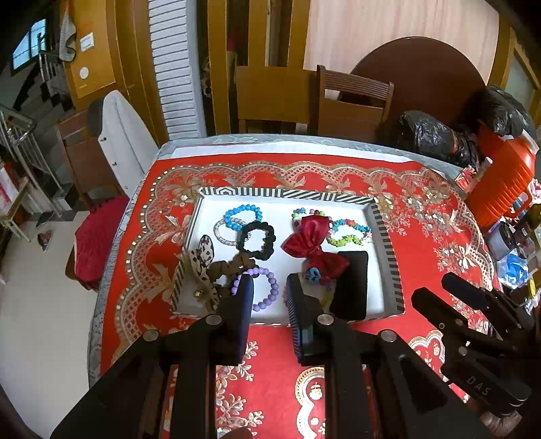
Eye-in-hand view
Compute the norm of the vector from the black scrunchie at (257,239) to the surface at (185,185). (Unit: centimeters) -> About 20.9 centimeters, straight-line.
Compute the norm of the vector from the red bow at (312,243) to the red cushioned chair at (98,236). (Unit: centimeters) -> About 91.5 centimeters, straight-line.
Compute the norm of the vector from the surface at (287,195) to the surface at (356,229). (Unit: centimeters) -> About 14.4 centimeters, straight-line.
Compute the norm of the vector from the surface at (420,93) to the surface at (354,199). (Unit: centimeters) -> About 100.8 centimeters, straight-line.
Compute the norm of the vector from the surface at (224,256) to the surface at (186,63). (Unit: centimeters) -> About 91.7 centimeters, straight-line.
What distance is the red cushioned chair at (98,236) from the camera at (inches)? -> Depth: 27.2 inches.
